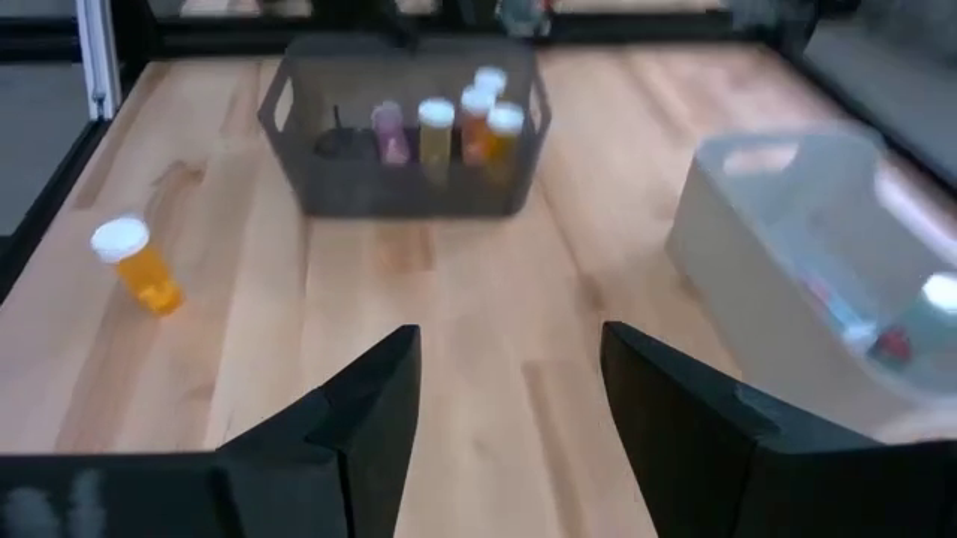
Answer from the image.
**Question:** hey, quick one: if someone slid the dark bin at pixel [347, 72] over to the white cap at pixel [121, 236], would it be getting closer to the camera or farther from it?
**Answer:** closer

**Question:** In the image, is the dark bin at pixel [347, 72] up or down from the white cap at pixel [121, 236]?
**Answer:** up

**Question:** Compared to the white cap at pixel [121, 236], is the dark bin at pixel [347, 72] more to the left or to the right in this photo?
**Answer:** right

